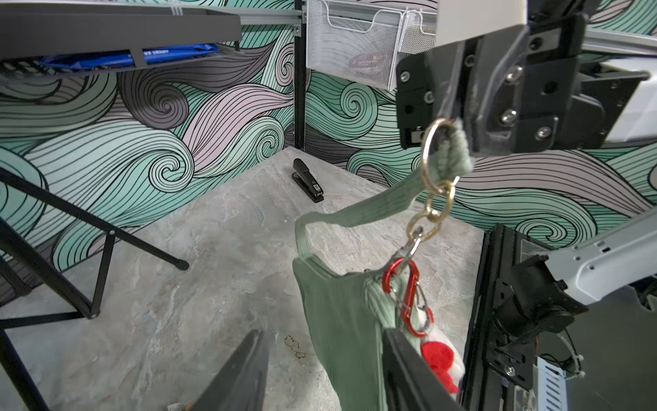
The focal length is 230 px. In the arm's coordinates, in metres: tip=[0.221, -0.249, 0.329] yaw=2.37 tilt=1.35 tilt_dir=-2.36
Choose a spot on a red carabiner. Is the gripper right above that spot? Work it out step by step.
Red carabiner: at (414, 276)
Spot straight below the gripper: below the picture
Gap right in the picture ~ 0.054 m
Gap up in the picture ~ 0.040 m
Picture right, in the arm's axes = (cos(yaw), sin(yaw)) = (cos(2.37), sin(2.37)) = (-0.717, 0.697)
Picture up, in the arm's axes = (-sin(yaw), cos(yaw)) = (-0.697, -0.717)
Move = gap right * picture right + gap up * picture up = 0.054 * (-0.717, 0.697) + 0.040 * (-0.697, -0.717) = (-0.067, 0.009) m
Goal = tip + move = (0.221, -0.249) + (-0.067, 0.009) = (0.154, -0.240) m
Distance to move = sqrt((-0.067)**2 + 0.009**2) = 0.068 m
Lined up (within 0.02 m)? 0.068 >= 0.02, so no
